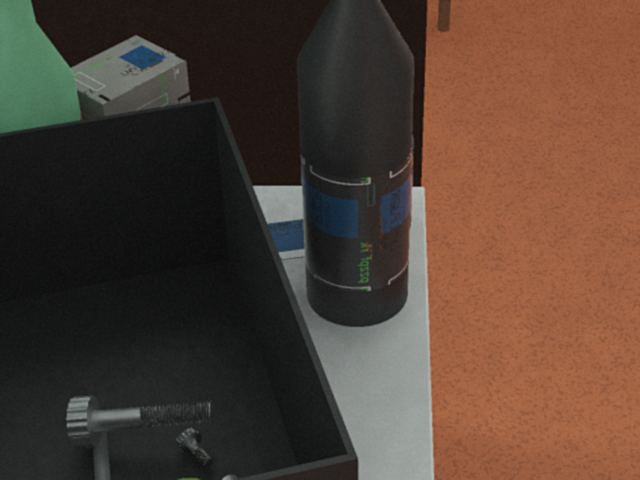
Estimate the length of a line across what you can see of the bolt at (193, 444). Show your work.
Physical size ≈ 3.4 cm
Edge pixels: (181, 432), (212, 463)
Size in the image = √((212 − 181)² + (463 − 432)²) = 44 px
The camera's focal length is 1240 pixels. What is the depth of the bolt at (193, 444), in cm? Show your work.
Depth = focal length × physical size ÷ size in the image = 1240 × 3.4 ÷ 44 = 95.8 cm
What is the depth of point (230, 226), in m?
1.052
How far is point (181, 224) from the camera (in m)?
1.073
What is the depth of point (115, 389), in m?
0.988
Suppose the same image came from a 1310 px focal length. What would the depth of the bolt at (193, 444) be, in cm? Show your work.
Depth = focal length × physical size ÷ size in the image = 1310 × 3.4 ÷ 44 = 101.2 cm
